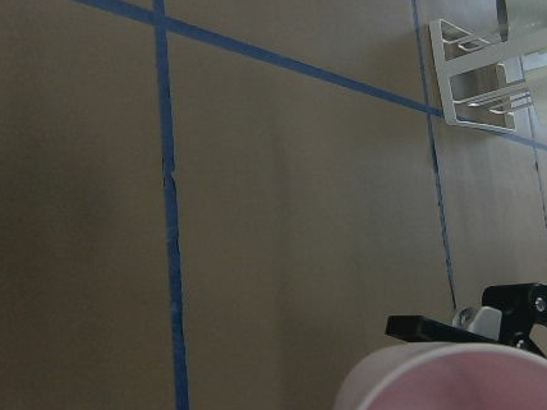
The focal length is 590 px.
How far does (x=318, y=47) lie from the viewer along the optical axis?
0.53 metres

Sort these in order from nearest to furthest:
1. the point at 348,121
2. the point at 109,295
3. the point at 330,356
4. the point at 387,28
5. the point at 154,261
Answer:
the point at 109,295, the point at 154,261, the point at 330,356, the point at 348,121, the point at 387,28

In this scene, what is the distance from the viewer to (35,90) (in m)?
0.32

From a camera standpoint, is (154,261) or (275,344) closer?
(154,261)

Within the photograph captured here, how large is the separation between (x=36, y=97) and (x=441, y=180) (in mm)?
492

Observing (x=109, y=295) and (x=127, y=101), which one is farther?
(x=127, y=101)

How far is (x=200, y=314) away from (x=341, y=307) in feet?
0.52

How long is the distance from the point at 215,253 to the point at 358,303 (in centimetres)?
17.3

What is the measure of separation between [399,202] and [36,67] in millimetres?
387

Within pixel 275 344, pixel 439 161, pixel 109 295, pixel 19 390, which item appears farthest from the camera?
pixel 439 161

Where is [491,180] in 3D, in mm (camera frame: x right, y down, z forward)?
(301, -34, 812)

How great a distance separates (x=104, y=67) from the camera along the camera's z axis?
35.0 centimetres

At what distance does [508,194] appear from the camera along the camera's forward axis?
0.85 metres

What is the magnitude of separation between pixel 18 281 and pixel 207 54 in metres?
0.20

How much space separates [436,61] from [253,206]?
0.40 m

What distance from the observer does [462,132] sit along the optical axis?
29.68 inches

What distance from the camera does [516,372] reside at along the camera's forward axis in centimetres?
21.9

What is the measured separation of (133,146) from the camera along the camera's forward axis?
359 millimetres

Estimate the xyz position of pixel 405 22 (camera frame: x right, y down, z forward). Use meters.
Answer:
(0.153, -0.212, 0.676)

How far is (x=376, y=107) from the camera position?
0.59m

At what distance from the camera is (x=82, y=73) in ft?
1.11

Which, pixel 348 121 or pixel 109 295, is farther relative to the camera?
pixel 348 121

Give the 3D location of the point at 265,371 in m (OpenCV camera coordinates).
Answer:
(-0.006, 0.115, 0.416)
